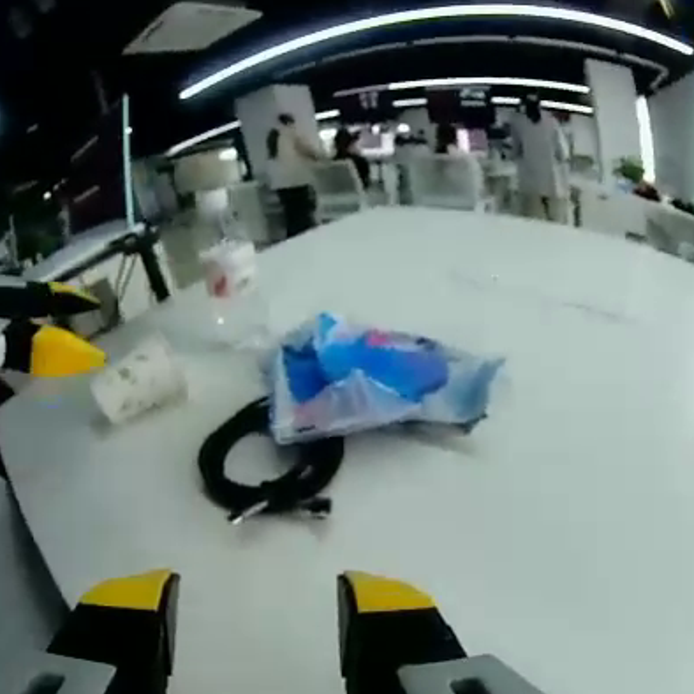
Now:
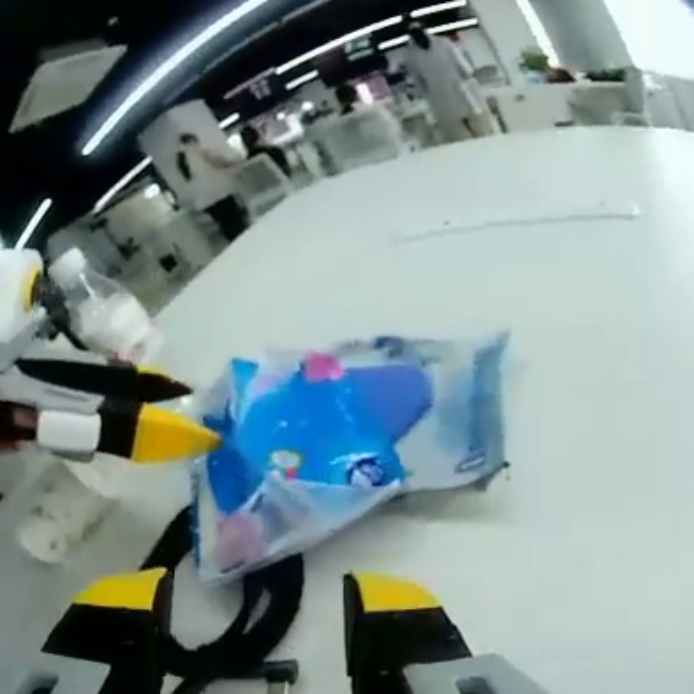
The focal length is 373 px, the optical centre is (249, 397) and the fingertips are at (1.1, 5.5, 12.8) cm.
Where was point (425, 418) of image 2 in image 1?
[442, 388]
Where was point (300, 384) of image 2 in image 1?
[362, 344]
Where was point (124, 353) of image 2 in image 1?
[231, 281]
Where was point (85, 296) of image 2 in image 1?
[214, 230]
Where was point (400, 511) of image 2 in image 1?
[413, 433]
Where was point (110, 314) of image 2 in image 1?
[231, 249]
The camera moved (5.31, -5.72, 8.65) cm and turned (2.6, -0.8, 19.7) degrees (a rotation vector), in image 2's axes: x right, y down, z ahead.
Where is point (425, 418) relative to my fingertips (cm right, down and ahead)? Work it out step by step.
In image 1: (442, 388)
Lens distortion: too large to triangulate
Depth by eye ≈ 17.5 cm
Right of the camera ≈ 9.0 cm
Down from the camera ≈ 1.1 cm
Offset = (right, down, depth) - fingertips = (9.0, 1.1, 17.5) - (1.1, 5.5, 12.8) = (7.9, -4.4, 4.7) cm
Is that point where the fingertips would close? no
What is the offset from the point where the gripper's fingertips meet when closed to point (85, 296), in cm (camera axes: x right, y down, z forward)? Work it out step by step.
In image 1: (214, 230)
Lens distortion: too large to triangulate
Depth by eye ≈ 27.4 cm
Right of the camera ≈ -13.3 cm
Down from the camera ≈ -8.2 cm
Offset = (right, down, depth) - fingertips = (-13.3, -8.2, 27.4) - (1.1, 5.5, 12.8) = (-14.4, -13.7, 14.6) cm
Is that point where the fingertips would close? no
